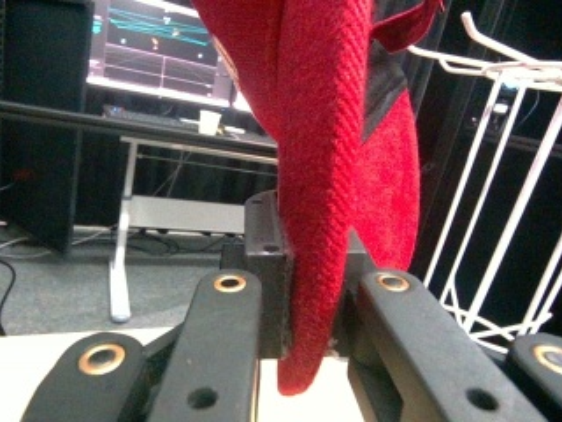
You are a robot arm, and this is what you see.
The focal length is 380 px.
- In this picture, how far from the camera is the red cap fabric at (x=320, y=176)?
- Depth: 0.08 metres.
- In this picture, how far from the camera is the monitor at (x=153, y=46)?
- Depth: 1.43 metres.
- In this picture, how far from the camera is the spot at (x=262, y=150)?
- Depth: 1.17 metres.
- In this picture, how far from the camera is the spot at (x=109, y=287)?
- Depth: 1.55 metres.
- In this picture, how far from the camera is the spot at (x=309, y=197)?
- Depth: 0.08 metres.
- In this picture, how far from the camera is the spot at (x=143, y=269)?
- Depth: 1.74 metres.
